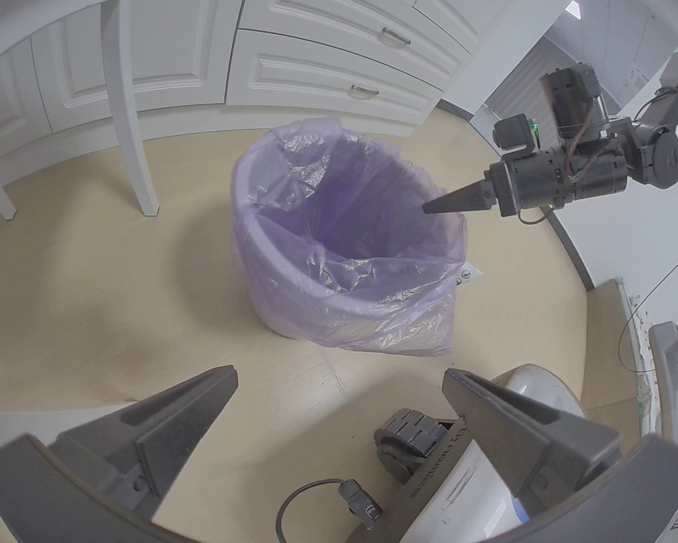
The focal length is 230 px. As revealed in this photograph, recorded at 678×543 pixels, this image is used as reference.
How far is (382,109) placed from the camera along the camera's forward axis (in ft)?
2.191

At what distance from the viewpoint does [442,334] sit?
0.624 feet

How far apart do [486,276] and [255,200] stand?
737 millimetres

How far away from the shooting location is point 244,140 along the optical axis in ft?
1.662

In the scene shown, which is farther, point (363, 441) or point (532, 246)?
point (532, 246)

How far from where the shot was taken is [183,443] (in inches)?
2.12

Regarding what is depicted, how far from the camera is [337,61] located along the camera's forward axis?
437mm

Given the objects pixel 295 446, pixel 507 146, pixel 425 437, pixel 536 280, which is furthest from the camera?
pixel 536 280

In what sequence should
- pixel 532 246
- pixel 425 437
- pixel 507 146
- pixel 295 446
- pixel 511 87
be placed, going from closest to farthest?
pixel 507 146, pixel 425 437, pixel 295 446, pixel 532 246, pixel 511 87

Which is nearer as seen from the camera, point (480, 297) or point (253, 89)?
point (253, 89)

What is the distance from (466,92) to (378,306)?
2.343m

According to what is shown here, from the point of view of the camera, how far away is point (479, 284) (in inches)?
24.55

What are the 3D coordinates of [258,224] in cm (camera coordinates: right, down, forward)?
(-5.8, -3.3, 15.6)

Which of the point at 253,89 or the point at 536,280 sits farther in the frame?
the point at 536,280

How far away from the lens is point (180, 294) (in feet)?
1.025

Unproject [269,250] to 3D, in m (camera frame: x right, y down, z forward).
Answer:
(-0.048, -0.014, 0.152)

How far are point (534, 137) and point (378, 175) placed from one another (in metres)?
0.183

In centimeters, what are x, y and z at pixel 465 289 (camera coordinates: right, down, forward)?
(35.3, 5.2, 58.5)

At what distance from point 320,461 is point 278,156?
16.23 inches

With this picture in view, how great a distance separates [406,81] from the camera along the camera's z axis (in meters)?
0.577

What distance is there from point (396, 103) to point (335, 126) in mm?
632

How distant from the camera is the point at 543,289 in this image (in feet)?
2.876

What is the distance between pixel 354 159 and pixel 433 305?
0.190 m
